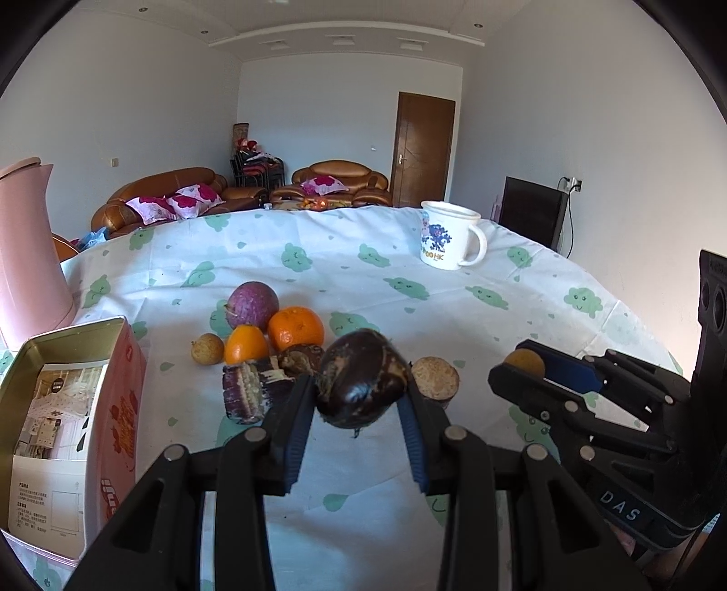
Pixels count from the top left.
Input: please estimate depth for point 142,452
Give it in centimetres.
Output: 12.6
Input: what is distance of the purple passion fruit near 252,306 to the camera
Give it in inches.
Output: 8.7
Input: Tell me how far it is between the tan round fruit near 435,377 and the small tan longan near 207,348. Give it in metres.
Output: 0.172
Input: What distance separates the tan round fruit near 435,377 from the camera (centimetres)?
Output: 17.3
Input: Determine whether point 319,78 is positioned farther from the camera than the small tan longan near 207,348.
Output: yep
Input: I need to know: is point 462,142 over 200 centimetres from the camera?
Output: yep
